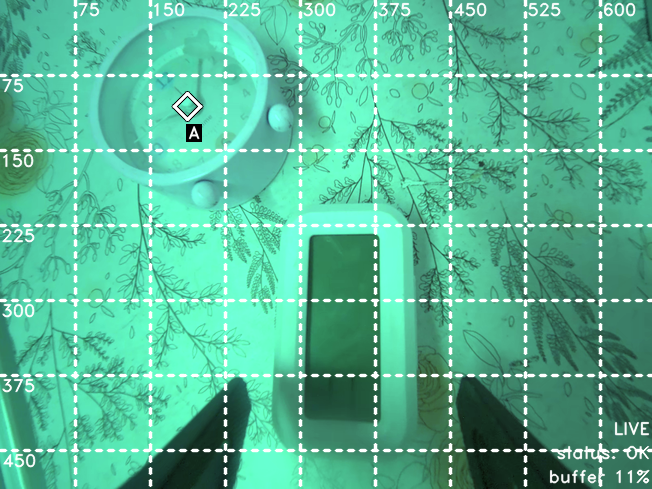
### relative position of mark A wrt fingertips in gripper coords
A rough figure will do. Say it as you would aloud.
Left eight centimetres; up eight centimetres; forward eight centimetres.

